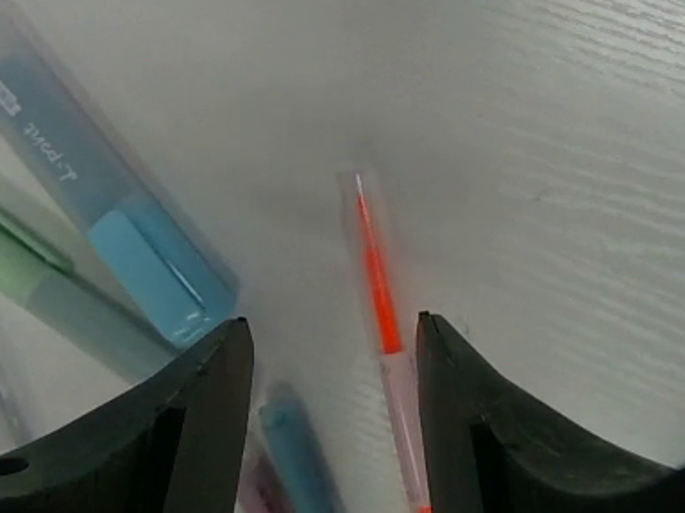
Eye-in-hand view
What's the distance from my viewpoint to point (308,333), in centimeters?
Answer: It's 21.1cm away.
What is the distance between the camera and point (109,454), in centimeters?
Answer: Its depth is about 7.8cm.
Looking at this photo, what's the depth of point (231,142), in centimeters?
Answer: Roughly 20.3cm.
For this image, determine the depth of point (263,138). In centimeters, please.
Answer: The camera is 20.1cm from point (263,138).
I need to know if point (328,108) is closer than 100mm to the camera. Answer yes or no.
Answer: No
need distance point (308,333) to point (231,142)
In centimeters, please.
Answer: My estimate is 6.0cm.
